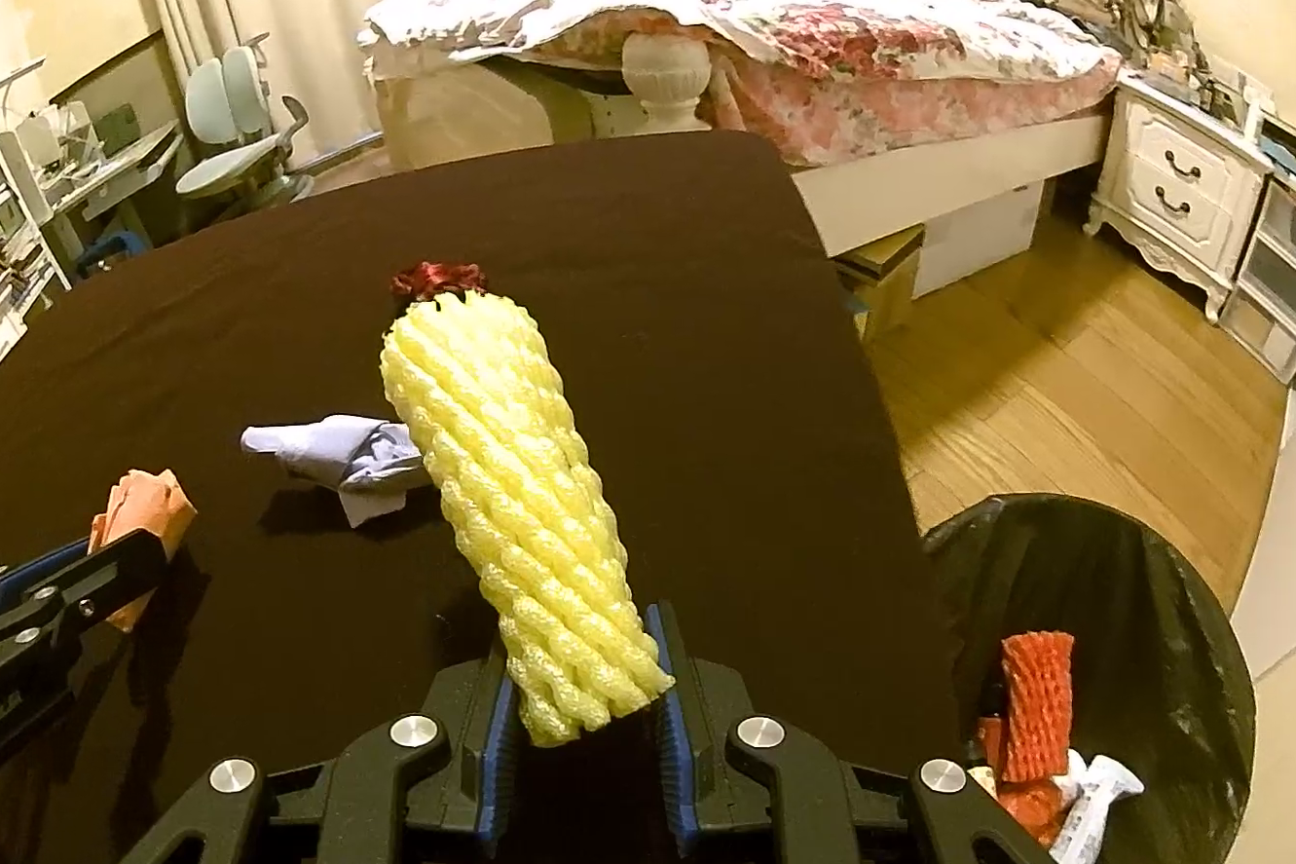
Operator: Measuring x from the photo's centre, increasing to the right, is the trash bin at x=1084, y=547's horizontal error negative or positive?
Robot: positive
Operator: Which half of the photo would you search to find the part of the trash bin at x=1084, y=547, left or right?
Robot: right
